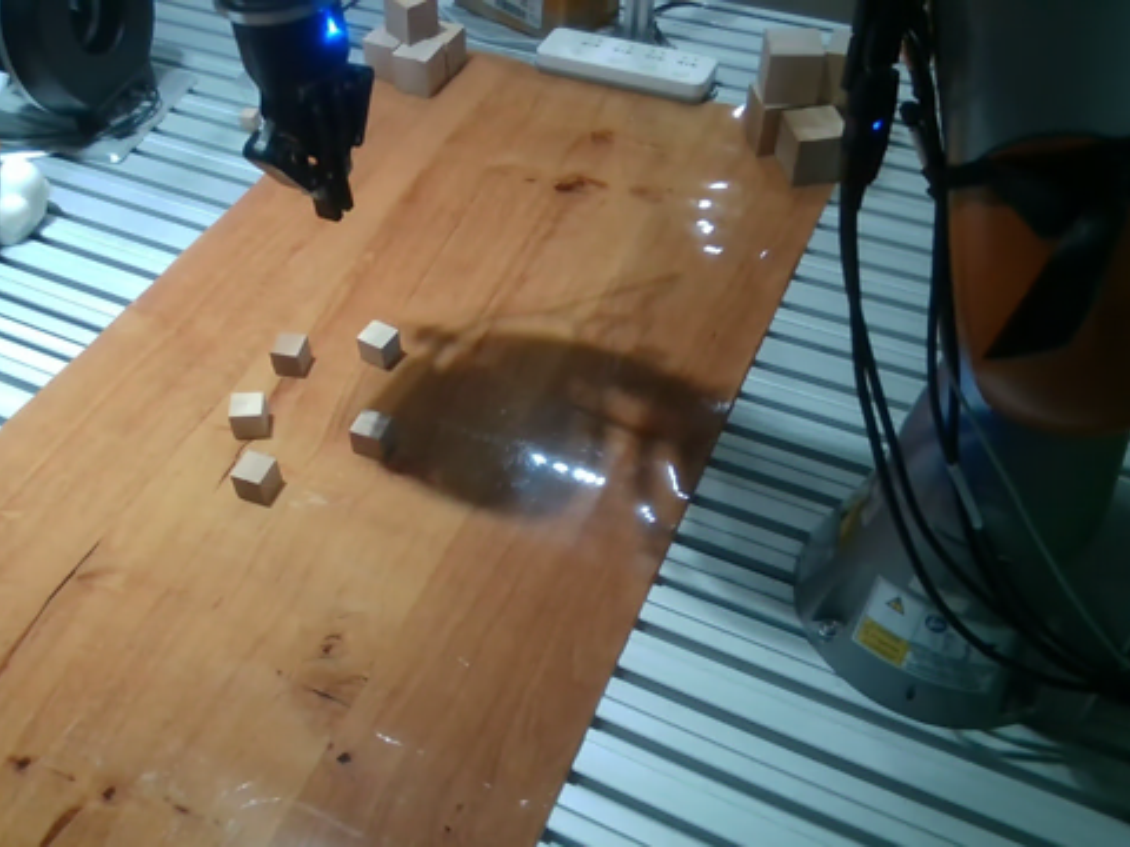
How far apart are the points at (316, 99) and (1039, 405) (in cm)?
50.3
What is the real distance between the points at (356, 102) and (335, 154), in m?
0.042
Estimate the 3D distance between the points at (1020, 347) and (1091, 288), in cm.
4.0
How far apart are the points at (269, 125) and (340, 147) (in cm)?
7.1
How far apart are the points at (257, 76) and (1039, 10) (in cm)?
47.2
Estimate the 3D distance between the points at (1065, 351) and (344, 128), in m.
0.504
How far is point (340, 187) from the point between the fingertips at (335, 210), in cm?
2.5
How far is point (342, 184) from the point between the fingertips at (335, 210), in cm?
2.7
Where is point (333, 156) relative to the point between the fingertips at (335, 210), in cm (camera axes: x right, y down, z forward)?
0.3, -3.3, -3.7
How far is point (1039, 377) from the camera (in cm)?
50.2
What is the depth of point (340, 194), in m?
0.821
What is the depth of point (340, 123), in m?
0.783
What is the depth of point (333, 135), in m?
0.789
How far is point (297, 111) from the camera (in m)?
0.747
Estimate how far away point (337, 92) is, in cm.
76.5
